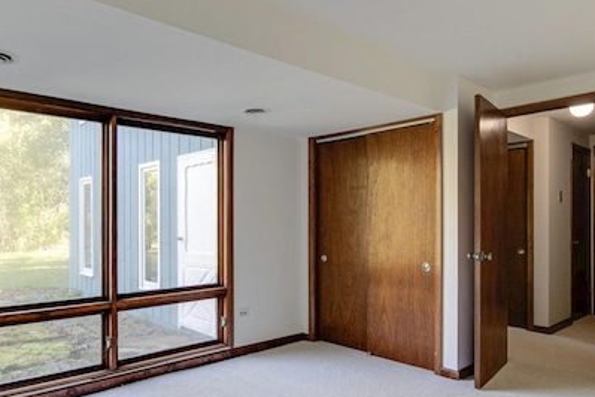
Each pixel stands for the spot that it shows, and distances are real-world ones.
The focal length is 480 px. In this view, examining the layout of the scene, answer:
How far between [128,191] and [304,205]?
1.81 meters

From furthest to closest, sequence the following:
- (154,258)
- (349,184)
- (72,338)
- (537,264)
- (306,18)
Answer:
1. (537,264)
2. (349,184)
3. (154,258)
4. (72,338)
5. (306,18)

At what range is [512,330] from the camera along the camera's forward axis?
5378mm

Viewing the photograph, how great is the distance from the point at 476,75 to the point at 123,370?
332 centimetres

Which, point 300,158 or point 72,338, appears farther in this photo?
point 300,158

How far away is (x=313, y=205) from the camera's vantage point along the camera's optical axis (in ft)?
15.3

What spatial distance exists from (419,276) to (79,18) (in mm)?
3052

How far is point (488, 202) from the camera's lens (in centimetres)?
364

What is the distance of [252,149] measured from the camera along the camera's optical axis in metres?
4.27

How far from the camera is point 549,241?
211 inches

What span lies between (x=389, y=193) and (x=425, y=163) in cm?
39

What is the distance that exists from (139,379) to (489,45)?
10.4 ft

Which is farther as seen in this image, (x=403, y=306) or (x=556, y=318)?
(x=556, y=318)

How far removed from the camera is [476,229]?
351cm

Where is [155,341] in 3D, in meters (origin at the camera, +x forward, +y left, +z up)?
(3.61, 1.13, -1.13)

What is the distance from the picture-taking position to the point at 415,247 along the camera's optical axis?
394 centimetres

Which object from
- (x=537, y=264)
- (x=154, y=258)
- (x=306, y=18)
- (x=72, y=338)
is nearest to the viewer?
(x=306, y=18)

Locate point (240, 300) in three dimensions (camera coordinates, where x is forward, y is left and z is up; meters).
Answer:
(4.11, 0.51, -0.90)

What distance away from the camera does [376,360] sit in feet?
13.2

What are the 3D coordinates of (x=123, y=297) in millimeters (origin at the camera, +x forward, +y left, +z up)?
(3332, 1284, -729)

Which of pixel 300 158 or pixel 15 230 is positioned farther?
pixel 300 158

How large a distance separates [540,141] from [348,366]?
10.8 ft

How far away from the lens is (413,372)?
3730 millimetres
